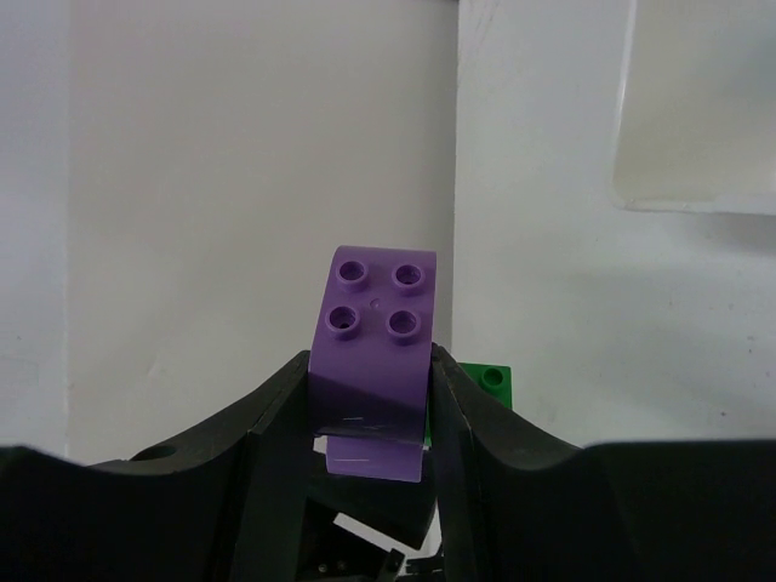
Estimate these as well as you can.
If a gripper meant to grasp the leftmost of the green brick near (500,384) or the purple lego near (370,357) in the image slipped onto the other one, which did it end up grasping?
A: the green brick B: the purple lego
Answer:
A: the green brick
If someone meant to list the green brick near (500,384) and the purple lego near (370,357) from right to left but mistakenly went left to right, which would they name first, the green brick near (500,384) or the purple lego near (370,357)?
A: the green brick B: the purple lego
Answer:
B: the purple lego
